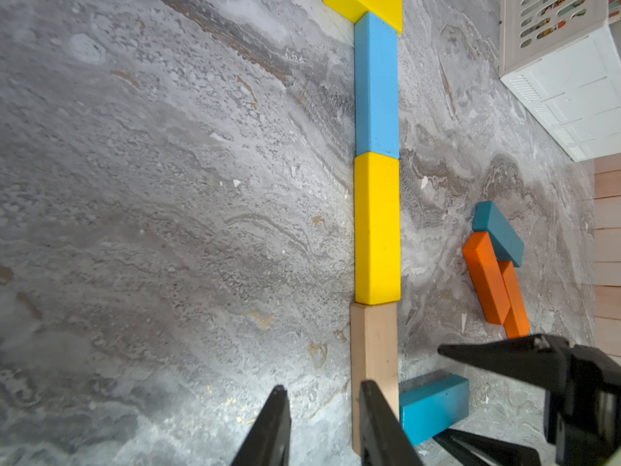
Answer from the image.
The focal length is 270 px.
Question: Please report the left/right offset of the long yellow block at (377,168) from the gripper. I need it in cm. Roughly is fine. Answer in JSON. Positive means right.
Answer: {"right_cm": 3}

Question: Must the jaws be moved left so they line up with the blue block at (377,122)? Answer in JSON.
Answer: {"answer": false}

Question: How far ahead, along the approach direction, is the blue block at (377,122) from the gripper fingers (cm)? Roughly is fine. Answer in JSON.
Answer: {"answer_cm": 12}

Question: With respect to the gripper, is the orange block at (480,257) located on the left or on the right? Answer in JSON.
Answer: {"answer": "right"}

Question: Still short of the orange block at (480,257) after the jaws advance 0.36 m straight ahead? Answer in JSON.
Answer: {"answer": false}

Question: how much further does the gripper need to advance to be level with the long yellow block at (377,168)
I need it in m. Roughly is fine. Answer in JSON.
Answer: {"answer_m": 0.11}

